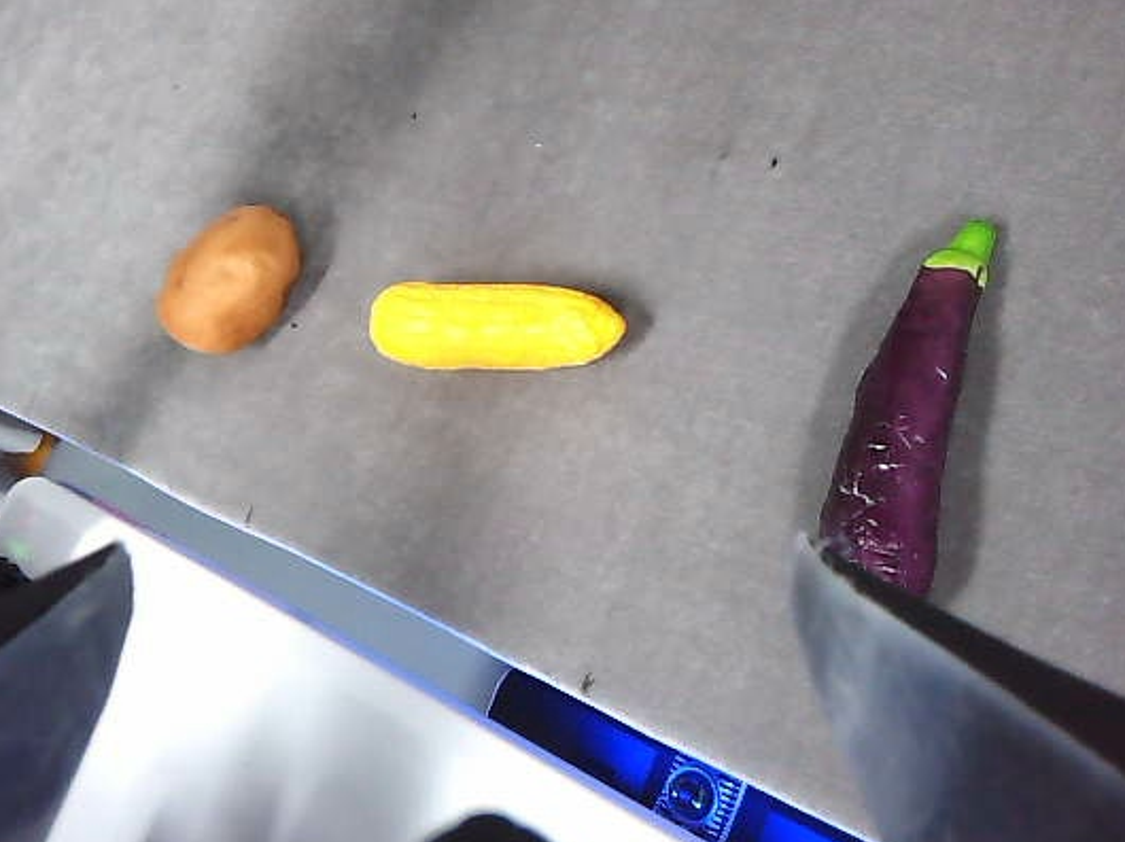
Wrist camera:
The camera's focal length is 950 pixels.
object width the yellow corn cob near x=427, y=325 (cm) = 3.9
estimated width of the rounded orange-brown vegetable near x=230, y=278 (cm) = 6.2
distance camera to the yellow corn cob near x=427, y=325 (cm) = 46.2
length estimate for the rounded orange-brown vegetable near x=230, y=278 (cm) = 9.3
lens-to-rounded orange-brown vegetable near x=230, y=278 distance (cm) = 52.6
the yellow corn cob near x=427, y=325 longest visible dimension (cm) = 12.9
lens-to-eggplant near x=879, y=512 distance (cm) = 34.2
